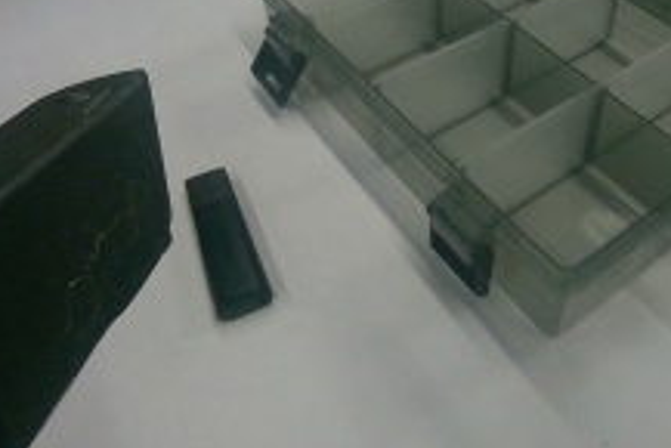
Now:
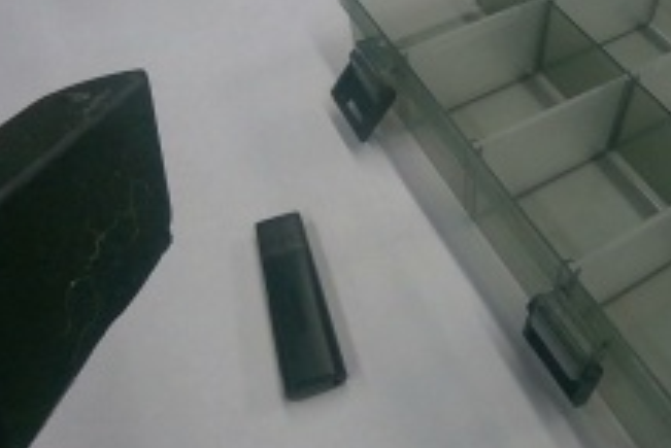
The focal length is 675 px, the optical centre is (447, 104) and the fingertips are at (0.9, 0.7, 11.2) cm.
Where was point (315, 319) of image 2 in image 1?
[243, 252]
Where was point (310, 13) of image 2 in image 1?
[229, 9]
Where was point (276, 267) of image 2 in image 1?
[205, 213]
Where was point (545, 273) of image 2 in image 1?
[441, 181]
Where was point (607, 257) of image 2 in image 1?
[492, 157]
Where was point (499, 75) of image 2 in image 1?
[403, 43]
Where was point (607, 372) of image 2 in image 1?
[497, 252]
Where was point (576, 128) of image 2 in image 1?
[468, 72]
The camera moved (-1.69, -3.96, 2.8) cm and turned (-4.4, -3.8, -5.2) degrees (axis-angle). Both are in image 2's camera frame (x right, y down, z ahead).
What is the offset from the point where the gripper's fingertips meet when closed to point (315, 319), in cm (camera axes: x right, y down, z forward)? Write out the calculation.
Match in image 1: (243, 252)
Lens distortion: small
Corrected for the turn = (243, 252) rotated by (4.4, 3.8, 5.2) degrees = (283, 180)
Disparity in y = 180 - 319 = -139 px
Pixels from centre = 180 - 104 = 76 px
Depth = (focal length × move down - pixels from centre × move ahead) / disparity = (675 × (-3.96) - 76 × 2.8) / (-139) = (-2673 - 212.8) / (-139) = -2885.8 / (-139) = 20.8 cm
Right of the camera = (x - centre x) × depth / focal length = (315 - 447) × 20.8 / 675 = -4.1 cm
Down from the camera = (y - centre y) × depth / focal length = (319 - 104) × 20.8 / 675 = 6.6 cm
Offset = (right, down, depth) - fingertips = (-4.1, 6.6, 20.8) - (0.9, 0.7, 11.2) = (-5.0, 5.9, 9.6) cm
Between the fingers? no
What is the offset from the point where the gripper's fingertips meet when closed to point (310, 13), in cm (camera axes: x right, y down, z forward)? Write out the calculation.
Match in image 1: (229, 9)
Lens distortion: small
Corrected for the turn = (229, 9) rotated by (4.4, 3.8, 5.2) degrees = (286, -60)
Disparity in y = -60 - 13 = -73 px
Pixels from centre = -60 - 104 = -164 px
Depth = (focal length × move down - pixels from centre × move ahead) / disparity = (675 × (-3.96) - (-164) × 2.8) / (-73) = (-2673 - (-459.2)) / (-73) = -2213.8 / (-73) = 30.3 cm
Right of the camera = (x - centre x) × depth / focal length = (310 - 447) × 30.3 / 675 = -6.1 cm
Down from the camera = (y - centre y) × depth / focal length = (13 - 104) × 30.3 / 675 = -4.1 cm
Offset = (right, down, depth) - fingertips = (-6.1, -4.1, 30.3) - (0.9, 0.7, 11.2) = (-7.0, -4.8, 19.1) cm
Between the fingers? no
